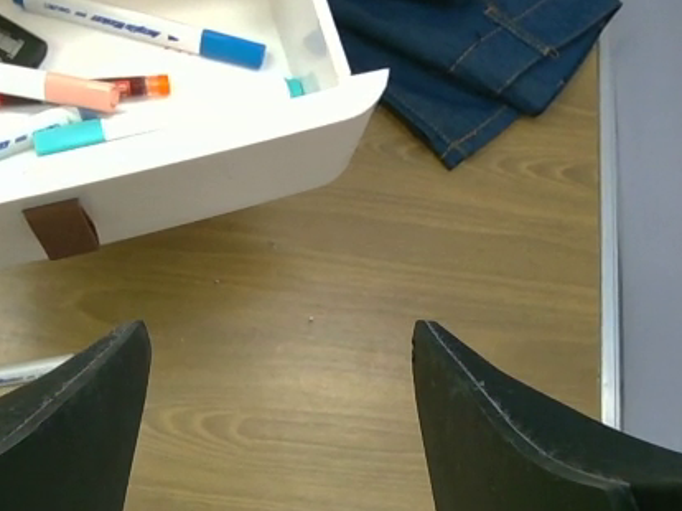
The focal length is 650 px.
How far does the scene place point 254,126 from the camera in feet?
0.78

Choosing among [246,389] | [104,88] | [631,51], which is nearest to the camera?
[104,88]

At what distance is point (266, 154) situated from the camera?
25.0cm

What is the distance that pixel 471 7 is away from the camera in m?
0.51

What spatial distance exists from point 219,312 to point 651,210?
0.35 m

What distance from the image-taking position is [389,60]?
1.651ft

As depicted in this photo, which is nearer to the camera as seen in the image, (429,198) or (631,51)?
(429,198)

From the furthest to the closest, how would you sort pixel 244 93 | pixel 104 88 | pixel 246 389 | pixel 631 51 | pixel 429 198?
1. pixel 631 51
2. pixel 429 198
3. pixel 246 389
4. pixel 244 93
5. pixel 104 88

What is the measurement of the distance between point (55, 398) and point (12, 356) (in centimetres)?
36.1

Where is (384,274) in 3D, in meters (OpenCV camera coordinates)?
(0.030, 0.013, 0.464)

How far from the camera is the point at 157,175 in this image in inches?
9.22

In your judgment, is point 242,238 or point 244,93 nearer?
point 244,93

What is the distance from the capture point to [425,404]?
0.442 feet

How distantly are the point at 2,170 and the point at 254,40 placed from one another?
0.15m

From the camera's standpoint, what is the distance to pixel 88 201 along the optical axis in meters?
0.24

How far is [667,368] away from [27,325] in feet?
1.48

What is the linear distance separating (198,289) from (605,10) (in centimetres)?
39.6

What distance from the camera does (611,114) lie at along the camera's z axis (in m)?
0.55

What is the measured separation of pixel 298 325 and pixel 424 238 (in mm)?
112

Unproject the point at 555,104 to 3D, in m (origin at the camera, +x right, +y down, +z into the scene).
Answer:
(0.171, -0.120, 0.524)

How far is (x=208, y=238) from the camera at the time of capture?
452 mm

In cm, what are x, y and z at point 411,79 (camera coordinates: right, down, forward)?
(5.3, -13.4, 49.8)

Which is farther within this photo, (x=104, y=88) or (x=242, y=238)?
(x=242, y=238)
